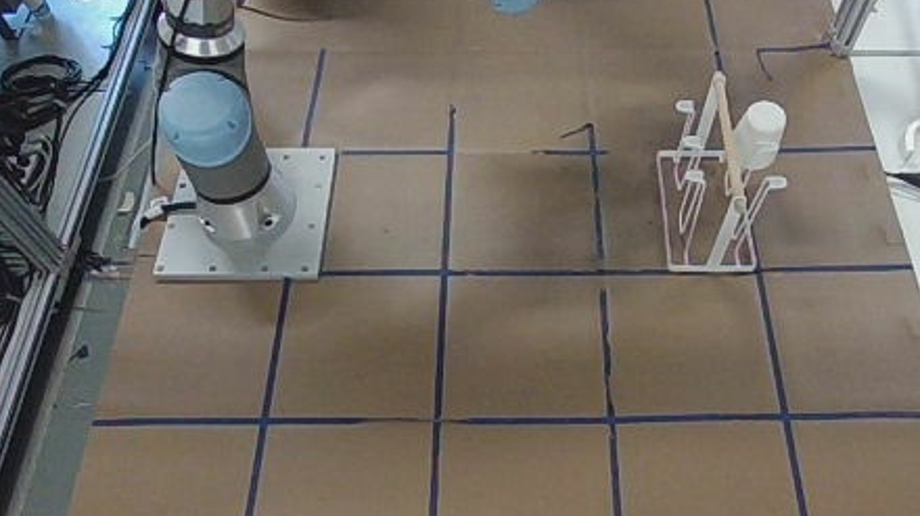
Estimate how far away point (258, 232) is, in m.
1.184
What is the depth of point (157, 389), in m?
1.089
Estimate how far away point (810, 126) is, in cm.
131.7
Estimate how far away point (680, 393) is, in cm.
108.2
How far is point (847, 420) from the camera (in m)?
1.055
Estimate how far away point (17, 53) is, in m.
2.344
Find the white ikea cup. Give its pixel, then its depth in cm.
(760, 134), 112.0 cm
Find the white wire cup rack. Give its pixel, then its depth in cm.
(709, 205), 123.7 cm
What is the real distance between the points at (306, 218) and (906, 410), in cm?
92.7
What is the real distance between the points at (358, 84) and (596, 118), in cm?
42.8
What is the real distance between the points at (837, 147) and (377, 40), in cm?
84.3
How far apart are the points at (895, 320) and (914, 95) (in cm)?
57.1
